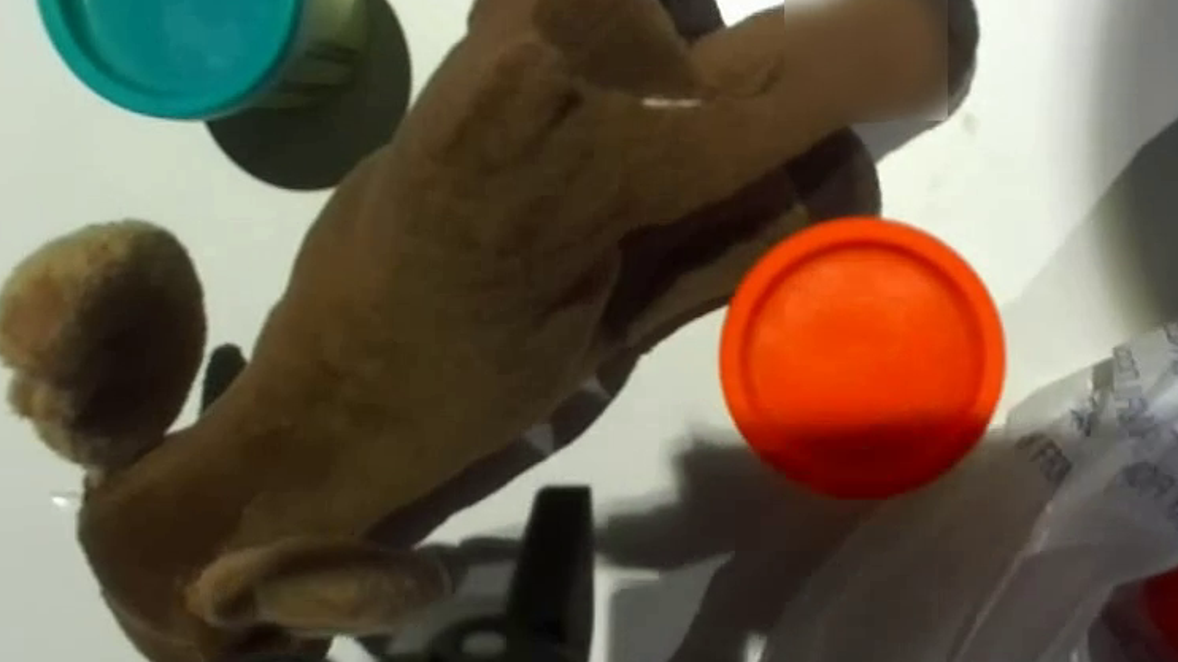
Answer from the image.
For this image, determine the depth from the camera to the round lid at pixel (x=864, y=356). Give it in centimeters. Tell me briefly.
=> Maybe 20.9 cm.
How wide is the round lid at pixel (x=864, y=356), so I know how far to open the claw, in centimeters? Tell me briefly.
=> Best guess: 5.1 cm.
